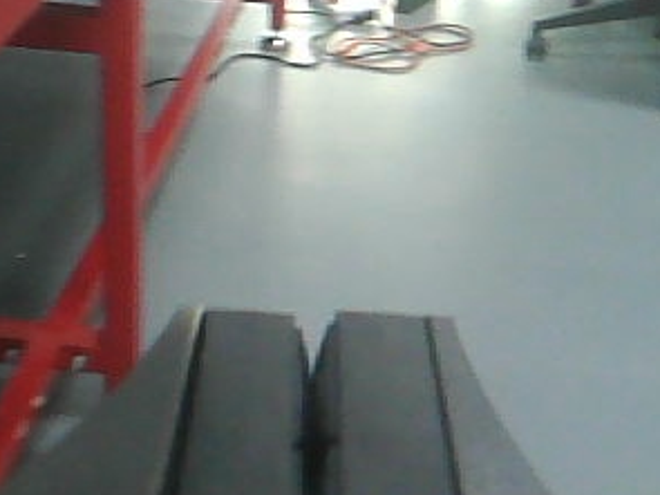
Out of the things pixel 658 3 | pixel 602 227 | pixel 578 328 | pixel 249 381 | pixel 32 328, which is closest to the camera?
pixel 249 381

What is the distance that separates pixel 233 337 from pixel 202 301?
5.057 ft

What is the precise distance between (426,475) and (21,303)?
1.58 metres

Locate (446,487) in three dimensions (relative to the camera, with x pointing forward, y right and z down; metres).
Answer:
(0.097, 0.010, 0.020)

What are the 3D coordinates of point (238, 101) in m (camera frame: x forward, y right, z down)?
(2.263, -0.188, -0.301)

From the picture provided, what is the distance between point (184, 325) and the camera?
4.83 inches

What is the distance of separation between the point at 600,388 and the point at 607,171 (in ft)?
2.16

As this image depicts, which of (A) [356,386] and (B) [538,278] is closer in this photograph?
(A) [356,386]

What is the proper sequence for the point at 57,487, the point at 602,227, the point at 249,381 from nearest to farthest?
the point at 57,487, the point at 249,381, the point at 602,227

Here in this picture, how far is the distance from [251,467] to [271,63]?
2.38 metres

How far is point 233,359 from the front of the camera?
11.6 centimetres

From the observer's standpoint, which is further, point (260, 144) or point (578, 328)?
point (260, 144)

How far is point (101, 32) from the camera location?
3.718 ft

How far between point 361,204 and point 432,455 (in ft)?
5.97

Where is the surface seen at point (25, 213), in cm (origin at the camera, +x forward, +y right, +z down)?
(182.2, -50.4, -5.6)

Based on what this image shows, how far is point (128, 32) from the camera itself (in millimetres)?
1117

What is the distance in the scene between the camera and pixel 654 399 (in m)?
1.53

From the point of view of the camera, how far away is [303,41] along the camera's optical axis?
2562 millimetres

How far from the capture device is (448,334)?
123 millimetres

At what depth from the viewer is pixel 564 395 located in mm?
1519

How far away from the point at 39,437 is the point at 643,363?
2.712 feet

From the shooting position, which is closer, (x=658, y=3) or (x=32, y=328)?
(x=32, y=328)

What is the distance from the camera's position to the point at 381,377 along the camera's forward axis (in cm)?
11.3
